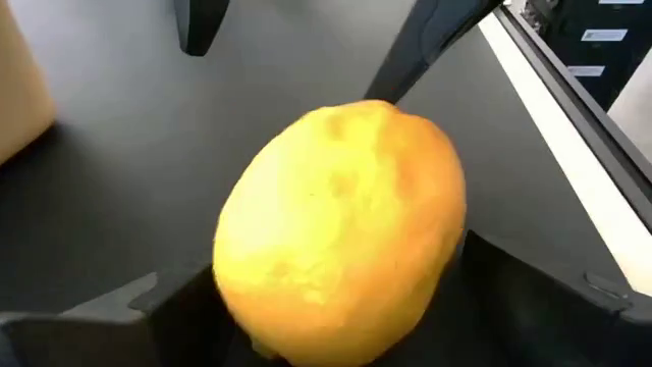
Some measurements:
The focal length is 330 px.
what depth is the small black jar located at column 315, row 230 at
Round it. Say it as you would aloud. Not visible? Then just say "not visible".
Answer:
not visible
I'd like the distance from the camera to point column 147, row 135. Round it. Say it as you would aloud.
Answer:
Sixteen centimetres
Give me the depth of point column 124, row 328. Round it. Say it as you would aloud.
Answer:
Five centimetres
